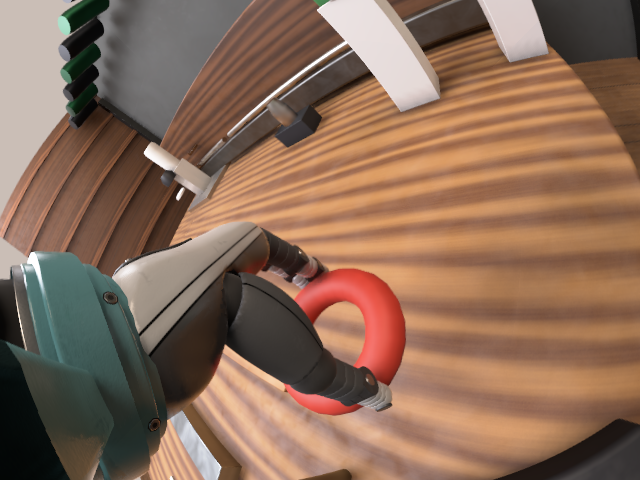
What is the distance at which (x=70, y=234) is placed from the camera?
155.0 centimetres

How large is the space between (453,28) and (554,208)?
548 mm

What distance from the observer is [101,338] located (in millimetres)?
33

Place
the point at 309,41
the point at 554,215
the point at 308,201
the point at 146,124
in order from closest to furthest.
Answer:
the point at 554,215 → the point at 308,201 → the point at 309,41 → the point at 146,124

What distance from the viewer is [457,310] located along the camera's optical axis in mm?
224

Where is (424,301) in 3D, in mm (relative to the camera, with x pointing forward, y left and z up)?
(255, -113, -66)

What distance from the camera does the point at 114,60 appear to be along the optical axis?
126.7 centimetres

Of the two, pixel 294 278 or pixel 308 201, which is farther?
pixel 308 201

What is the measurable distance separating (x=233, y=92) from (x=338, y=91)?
49.8cm

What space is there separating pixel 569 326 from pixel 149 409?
272 mm

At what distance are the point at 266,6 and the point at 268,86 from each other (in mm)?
350

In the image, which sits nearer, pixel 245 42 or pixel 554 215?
pixel 554 215

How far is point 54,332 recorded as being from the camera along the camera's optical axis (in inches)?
0.96

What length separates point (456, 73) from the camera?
395 millimetres

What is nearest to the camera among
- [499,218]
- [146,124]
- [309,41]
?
[499,218]

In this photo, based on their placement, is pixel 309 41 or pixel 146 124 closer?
pixel 309 41

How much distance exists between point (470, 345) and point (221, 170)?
1.38 m

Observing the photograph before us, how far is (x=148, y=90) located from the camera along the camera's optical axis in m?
1.59

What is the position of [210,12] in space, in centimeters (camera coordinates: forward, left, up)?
(94.8, 62.3, 129.4)

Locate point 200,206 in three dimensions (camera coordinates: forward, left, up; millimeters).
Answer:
(1348, 684, 192)

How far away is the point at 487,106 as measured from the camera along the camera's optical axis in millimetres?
307

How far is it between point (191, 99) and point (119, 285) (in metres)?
1.33

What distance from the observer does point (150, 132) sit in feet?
6.95
